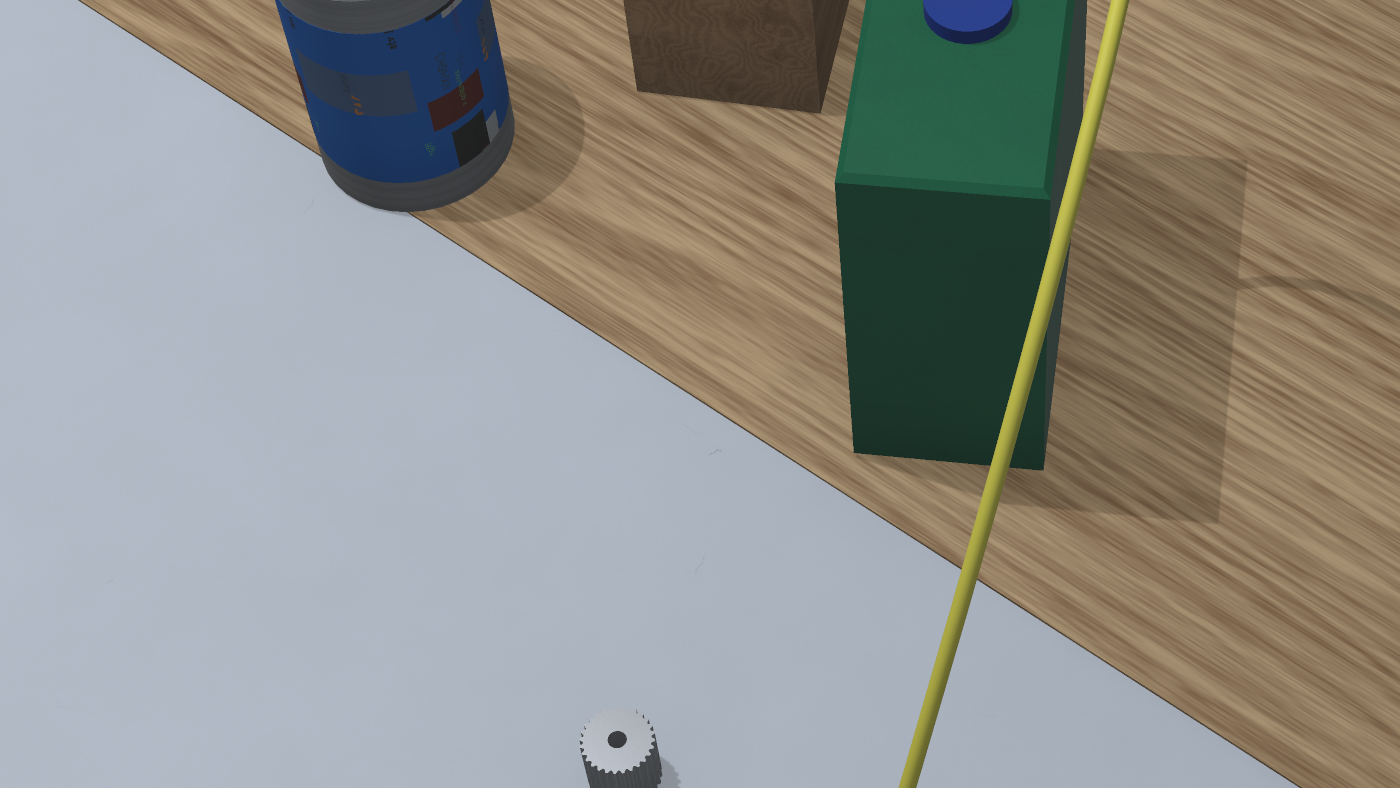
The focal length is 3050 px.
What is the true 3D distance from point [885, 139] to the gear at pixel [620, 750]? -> 0.179 m
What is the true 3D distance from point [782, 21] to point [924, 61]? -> 0.136 m
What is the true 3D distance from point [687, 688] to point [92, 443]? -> 0.201 m
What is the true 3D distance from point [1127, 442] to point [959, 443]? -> 0.051 m
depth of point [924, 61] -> 0.799 m
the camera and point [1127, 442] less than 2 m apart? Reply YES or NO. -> YES
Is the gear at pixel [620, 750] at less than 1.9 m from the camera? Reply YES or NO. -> YES
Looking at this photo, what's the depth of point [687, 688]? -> 0.853 m
